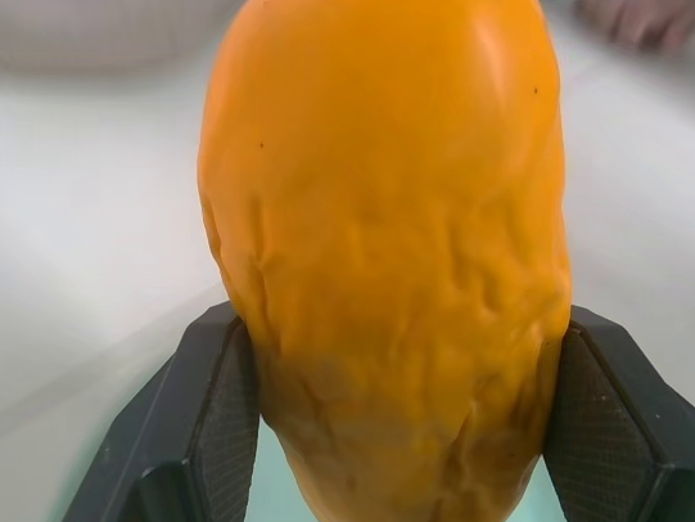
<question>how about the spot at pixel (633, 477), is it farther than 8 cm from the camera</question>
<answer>no</answer>
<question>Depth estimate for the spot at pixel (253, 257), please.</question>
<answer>7.0 cm</answer>
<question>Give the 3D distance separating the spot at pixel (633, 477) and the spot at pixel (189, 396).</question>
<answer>5.6 cm</answer>
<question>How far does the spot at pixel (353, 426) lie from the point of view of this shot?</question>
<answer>7.3 cm</answer>
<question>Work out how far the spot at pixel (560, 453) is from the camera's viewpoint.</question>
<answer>7.7 cm</answer>
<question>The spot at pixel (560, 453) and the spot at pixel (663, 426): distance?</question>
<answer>1.9 cm</answer>
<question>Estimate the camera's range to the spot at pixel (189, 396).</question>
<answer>6.3 cm</answer>
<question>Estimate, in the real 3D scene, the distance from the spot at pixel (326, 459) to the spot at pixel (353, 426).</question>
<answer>1.0 cm</answer>
